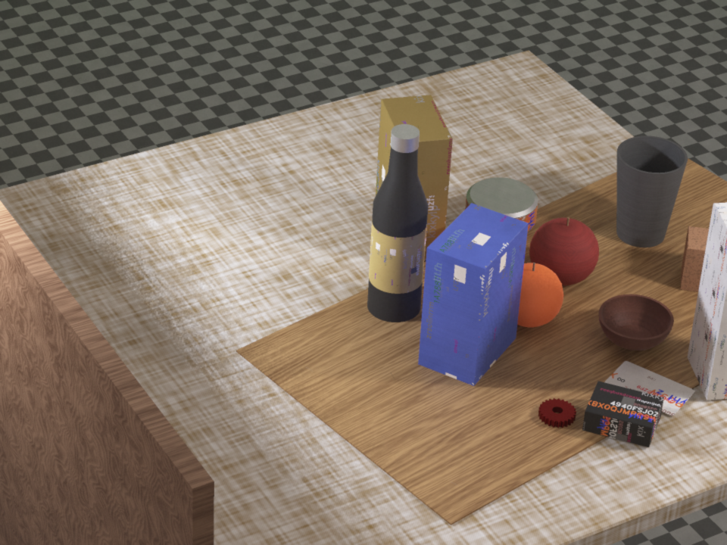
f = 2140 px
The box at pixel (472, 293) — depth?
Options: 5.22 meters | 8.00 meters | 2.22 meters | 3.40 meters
2.22 meters
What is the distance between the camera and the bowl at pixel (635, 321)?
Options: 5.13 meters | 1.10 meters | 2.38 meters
2.38 meters
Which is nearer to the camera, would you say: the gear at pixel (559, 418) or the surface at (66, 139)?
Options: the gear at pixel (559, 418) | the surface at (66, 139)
the gear at pixel (559, 418)
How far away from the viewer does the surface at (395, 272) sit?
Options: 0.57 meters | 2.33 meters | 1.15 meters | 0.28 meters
2.33 meters
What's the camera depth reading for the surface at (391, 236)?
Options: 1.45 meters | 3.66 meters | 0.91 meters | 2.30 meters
2.30 meters
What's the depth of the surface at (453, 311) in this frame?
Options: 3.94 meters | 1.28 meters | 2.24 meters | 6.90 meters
2.24 meters
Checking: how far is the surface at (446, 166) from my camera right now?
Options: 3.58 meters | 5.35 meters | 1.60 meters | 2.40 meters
2.40 meters
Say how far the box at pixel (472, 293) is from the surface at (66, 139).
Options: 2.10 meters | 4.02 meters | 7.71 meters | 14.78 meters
2.10 meters
